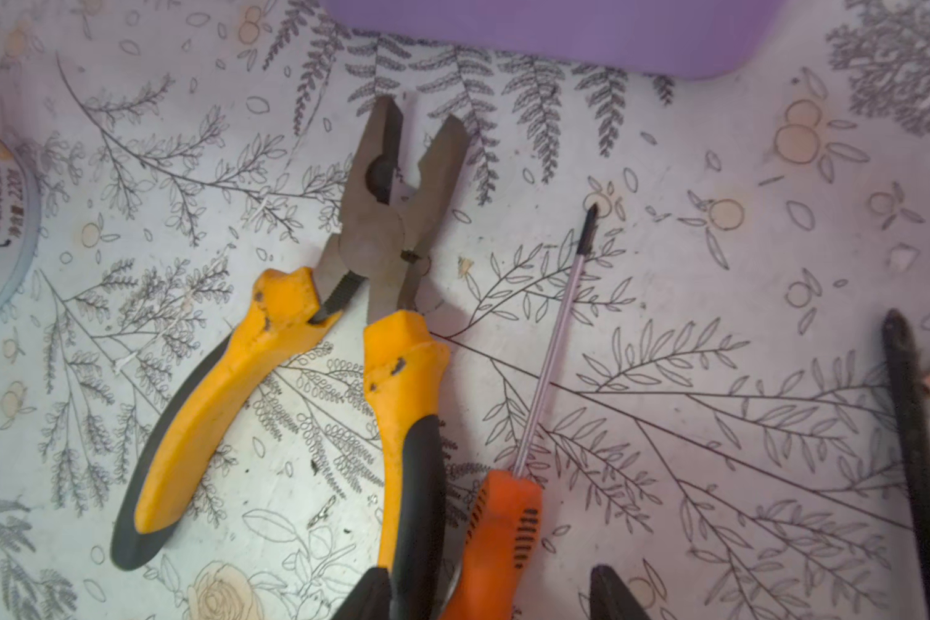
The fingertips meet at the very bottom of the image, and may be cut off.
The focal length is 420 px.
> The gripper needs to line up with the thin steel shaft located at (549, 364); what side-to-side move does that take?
Right 1.9 centimeters.
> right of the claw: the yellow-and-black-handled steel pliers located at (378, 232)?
Nope.
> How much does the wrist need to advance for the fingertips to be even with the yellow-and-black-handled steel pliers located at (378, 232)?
Roughly 5.6 centimeters.
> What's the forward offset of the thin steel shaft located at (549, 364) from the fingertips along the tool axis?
Roughly 4.4 centimeters.
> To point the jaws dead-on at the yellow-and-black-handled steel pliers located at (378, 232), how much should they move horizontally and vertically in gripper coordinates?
Left 2.9 centimeters; up 6.4 centimeters.
